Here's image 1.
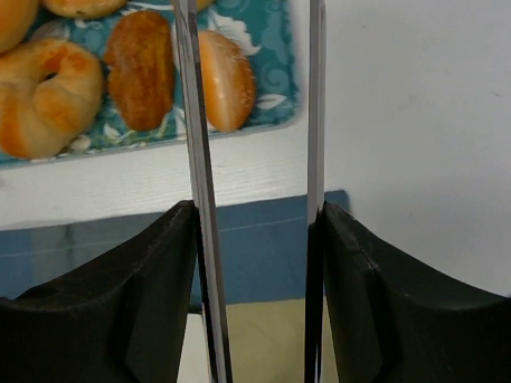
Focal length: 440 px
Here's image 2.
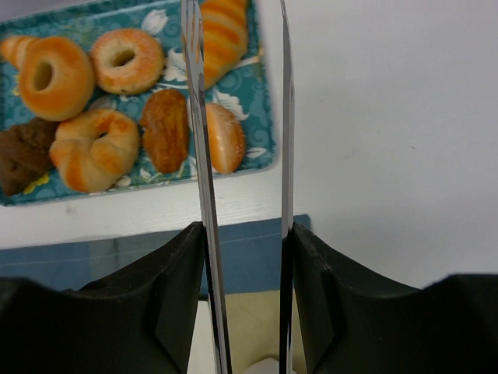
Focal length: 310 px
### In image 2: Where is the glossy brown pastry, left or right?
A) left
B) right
A) left

